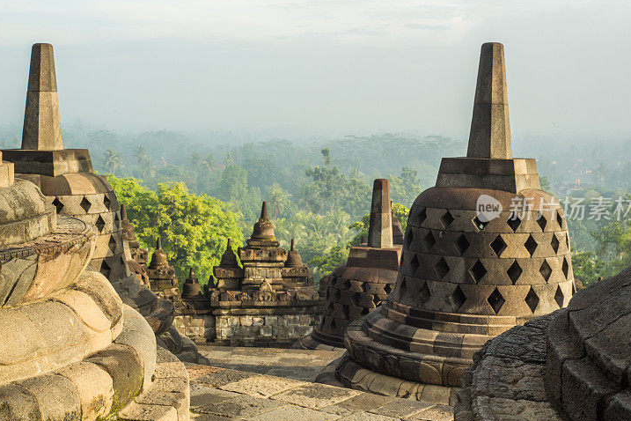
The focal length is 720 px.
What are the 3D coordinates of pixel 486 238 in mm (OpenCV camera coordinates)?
(1561, 253, 6613)

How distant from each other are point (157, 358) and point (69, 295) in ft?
3.63

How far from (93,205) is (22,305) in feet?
15.2

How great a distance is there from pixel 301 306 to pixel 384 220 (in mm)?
6391

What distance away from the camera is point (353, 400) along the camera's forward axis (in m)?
5.05

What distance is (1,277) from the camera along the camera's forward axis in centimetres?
304

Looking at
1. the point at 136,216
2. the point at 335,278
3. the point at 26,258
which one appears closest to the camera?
the point at 26,258

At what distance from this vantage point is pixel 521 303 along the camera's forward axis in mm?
6680

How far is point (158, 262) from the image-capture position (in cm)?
2117

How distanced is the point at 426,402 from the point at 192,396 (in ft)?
5.33

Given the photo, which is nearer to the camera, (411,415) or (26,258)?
(26,258)

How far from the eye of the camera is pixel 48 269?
3.28 meters

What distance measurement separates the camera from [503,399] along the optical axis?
94.7 inches

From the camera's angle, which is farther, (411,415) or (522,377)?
(411,415)

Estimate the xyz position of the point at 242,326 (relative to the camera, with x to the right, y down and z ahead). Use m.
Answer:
(-1.63, 2.58, 16.17)

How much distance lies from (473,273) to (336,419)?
261 cm

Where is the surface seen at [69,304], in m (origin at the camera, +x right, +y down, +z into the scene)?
(-1.17, 0.45, 3.47)

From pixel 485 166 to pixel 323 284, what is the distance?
35.0 ft

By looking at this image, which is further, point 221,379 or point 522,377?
point 221,379

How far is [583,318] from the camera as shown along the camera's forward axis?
241 centimetres

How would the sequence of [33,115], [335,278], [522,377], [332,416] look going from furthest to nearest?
[335,278] > [33,115] > [332,416] > [522,377]

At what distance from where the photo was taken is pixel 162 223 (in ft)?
134

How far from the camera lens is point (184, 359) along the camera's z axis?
8.15 meters
